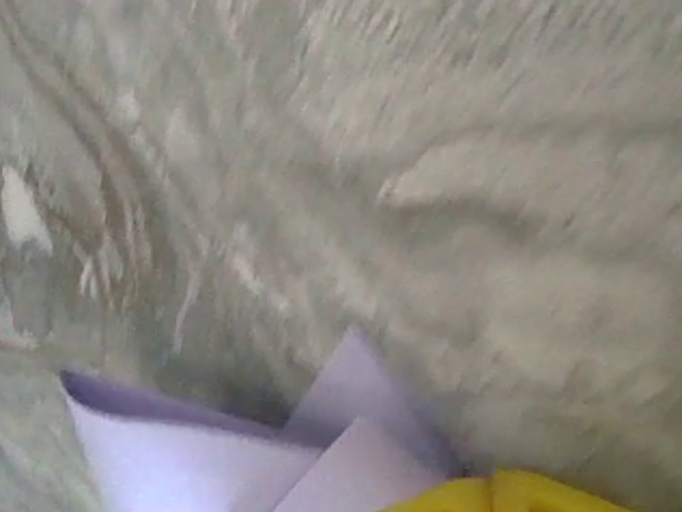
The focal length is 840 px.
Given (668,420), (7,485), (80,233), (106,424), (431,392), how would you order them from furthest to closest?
(7,485) > (80,233) > (106,424) > (431,392) > (668,420)

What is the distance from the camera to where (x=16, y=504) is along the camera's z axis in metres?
0.242

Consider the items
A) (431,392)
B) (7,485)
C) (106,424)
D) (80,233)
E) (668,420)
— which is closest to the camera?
(668,420)

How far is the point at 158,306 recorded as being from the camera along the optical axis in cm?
14.7

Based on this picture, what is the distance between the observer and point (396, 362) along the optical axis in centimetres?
10.3

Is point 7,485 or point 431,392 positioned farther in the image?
point 7,485

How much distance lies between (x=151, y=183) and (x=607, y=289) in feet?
0.271

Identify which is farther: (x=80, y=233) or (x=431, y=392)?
(x=80, y=233)

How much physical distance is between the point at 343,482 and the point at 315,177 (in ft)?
0.122

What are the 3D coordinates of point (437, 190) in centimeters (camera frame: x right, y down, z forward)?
(1.0, -0.7, 8.9)

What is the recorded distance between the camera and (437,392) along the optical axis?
99mm

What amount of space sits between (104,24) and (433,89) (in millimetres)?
69

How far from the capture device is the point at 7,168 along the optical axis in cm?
18.1

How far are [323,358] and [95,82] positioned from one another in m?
0.062

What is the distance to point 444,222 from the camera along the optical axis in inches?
3.55

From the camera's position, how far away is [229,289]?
128mm

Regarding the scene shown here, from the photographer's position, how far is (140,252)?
146mm

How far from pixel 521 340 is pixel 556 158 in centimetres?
2.1

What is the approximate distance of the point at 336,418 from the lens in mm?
114

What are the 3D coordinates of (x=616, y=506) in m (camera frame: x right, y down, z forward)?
(0.028, 0.025, 0.083)

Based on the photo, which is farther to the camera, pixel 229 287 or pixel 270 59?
pixel 229 287

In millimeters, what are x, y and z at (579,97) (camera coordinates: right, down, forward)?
(21, -14, 73)

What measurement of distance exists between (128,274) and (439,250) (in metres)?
0.076
